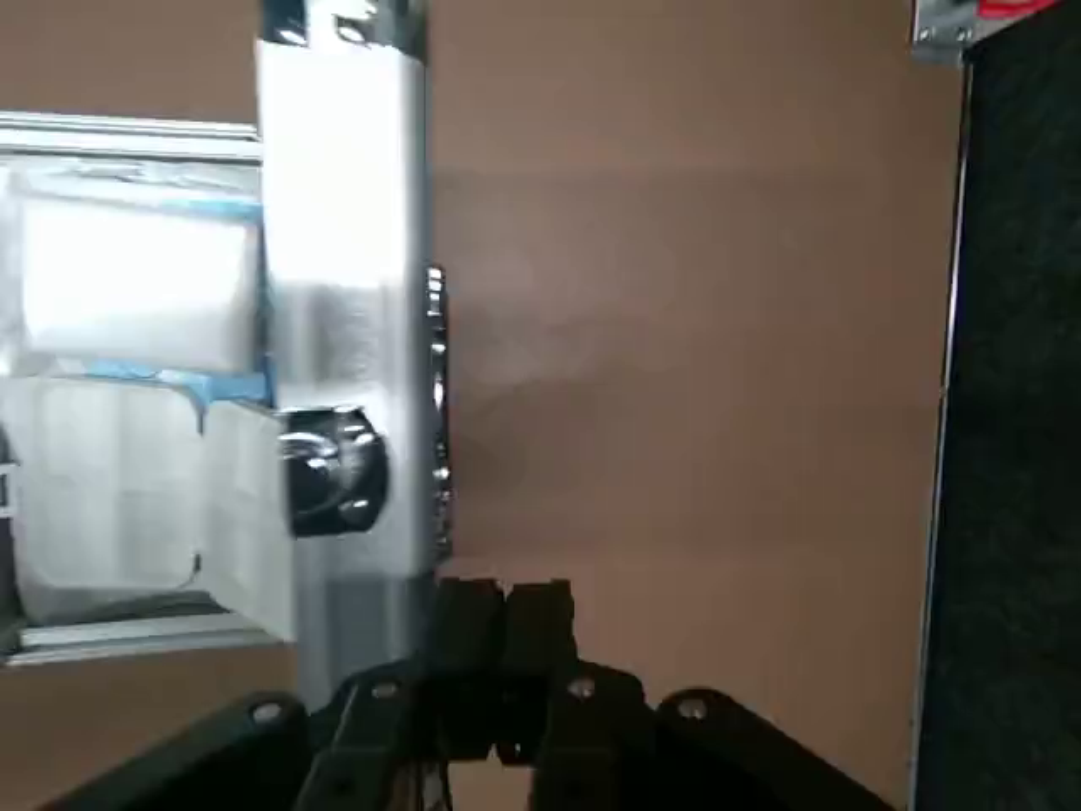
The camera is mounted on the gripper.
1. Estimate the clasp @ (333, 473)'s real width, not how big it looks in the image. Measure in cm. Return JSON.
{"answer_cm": 2.5}
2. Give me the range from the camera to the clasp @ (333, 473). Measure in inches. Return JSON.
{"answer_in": 6.4}
